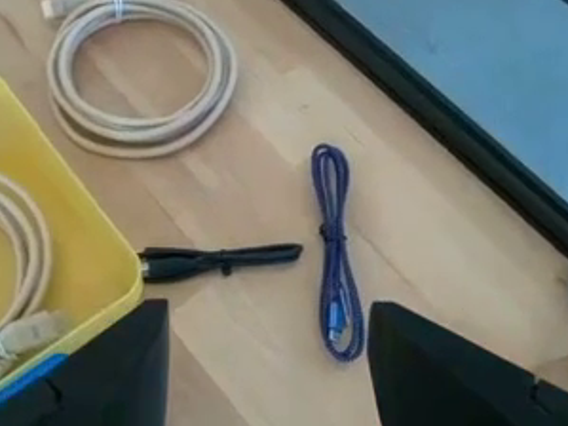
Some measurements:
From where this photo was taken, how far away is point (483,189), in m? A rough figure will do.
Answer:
0.46 metres or so.
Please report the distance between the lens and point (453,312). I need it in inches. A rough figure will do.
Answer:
I'd estimate 16 inches.
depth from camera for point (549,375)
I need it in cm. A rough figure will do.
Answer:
Roughly 39 centimetres from the viewpoint.
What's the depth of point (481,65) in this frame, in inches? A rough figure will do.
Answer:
64 inches, roughly.
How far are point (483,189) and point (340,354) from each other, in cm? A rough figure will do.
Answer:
I'd say 17 centimetres.
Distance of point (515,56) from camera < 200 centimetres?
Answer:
yes
